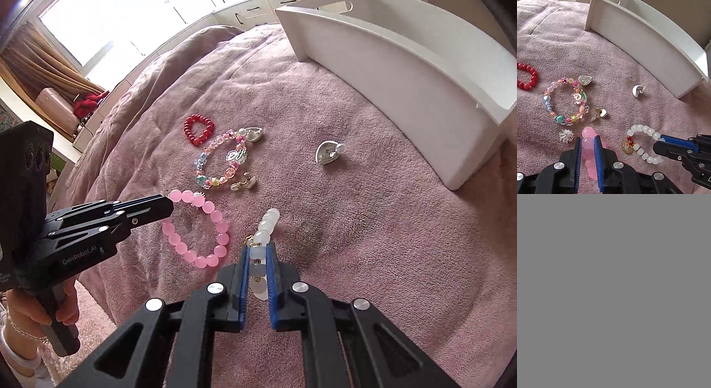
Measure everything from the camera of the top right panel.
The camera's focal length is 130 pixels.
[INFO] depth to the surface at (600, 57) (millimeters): 259
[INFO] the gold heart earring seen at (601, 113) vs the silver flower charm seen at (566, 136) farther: gold heart earring
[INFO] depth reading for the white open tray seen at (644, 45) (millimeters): 257
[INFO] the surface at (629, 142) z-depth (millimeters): 193
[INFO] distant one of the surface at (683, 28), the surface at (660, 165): surface at (683, 28)
